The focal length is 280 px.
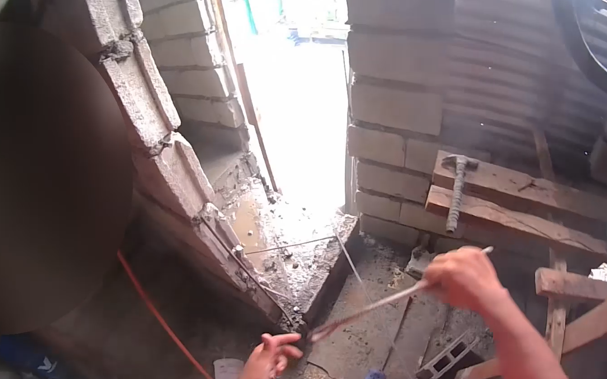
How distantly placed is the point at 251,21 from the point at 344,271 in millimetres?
6218

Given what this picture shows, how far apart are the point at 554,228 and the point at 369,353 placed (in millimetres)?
1064

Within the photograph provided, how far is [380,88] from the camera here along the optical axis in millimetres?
1019

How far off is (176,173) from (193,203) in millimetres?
90

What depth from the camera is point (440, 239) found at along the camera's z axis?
1547 mm

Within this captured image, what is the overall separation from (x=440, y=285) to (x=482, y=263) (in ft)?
0.254

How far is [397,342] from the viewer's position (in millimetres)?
1249

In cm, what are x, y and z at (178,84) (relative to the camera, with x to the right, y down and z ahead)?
(-83.0, -67.2, 160.1)

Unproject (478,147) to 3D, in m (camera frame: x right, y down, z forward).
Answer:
(0.749, -0.169, 1.009)

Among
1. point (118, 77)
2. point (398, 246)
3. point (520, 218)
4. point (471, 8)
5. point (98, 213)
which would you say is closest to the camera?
point (118, 77)

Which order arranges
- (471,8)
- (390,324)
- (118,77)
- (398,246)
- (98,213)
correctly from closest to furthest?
(118,77)
(471,8)
(98,213)
(390,324)
(398,246)

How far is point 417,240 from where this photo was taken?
1.586 meters

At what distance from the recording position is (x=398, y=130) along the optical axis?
111.4cm

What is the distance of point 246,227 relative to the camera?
5.479ft

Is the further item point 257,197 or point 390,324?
point 257,197

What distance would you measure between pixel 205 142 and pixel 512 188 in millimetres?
1866

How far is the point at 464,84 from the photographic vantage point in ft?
3.004

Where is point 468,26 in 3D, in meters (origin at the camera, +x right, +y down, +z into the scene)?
(0.596, -0.580, 0.741)

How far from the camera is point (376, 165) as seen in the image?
52.52 inches

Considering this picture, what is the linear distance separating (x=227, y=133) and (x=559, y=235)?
1807 millimetres

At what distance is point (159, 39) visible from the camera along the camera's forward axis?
1.350m

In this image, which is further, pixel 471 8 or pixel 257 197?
pixel 257 197

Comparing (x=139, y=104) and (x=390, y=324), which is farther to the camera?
(x=390, y=324)
